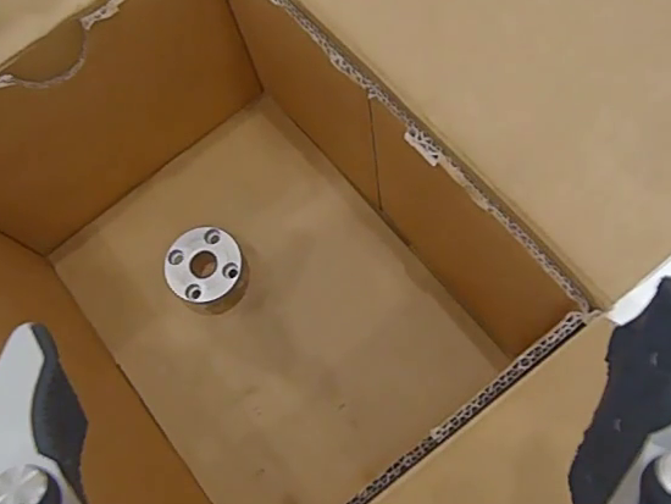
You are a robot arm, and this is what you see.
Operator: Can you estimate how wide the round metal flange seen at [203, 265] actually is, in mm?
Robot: Close to 62 millimeters.
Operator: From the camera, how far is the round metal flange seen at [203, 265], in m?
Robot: Close to 0.417 meters.
